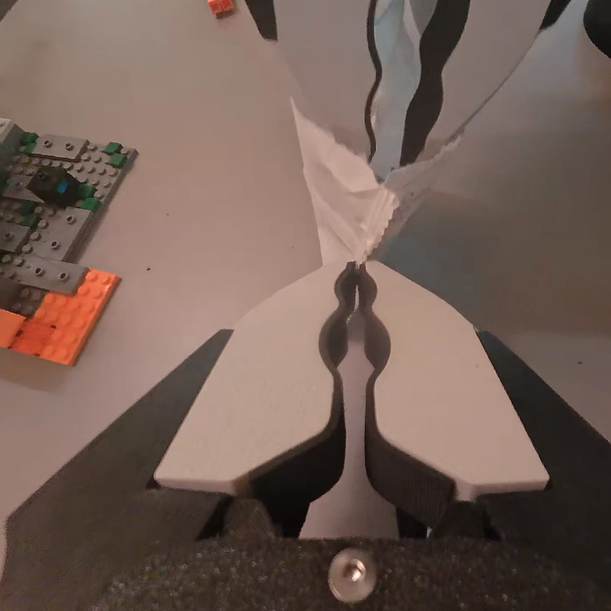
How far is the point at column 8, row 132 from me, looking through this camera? approximately 0.275 m
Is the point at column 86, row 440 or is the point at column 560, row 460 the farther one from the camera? the point at column 86, row 440
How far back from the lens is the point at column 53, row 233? approximately 0.241 m
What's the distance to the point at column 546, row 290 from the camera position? approximately 0.163 m
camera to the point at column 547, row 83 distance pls approximately 0.204 m
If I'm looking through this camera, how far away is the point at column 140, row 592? approximately 0.051 m
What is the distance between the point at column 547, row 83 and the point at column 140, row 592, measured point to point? approximately 0.267 m
